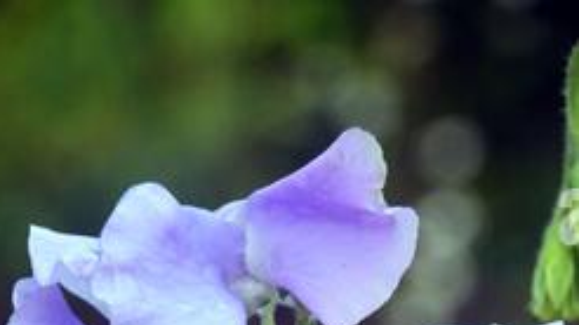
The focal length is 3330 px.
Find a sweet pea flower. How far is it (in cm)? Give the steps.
Location: (236, 260)
Opposite edges: (43, 283), (415, 217)
Size in the image = √((415 - 43)² + (283 - 217)²) = 378 px
Real size ≈ 4.4 cm
Distance from the camera = focal length · real size / size in the image = 3330 · 4.4 / 378 = 38.8 cm
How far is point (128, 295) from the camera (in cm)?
38.7
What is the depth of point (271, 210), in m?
0.392
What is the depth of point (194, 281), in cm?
39.2
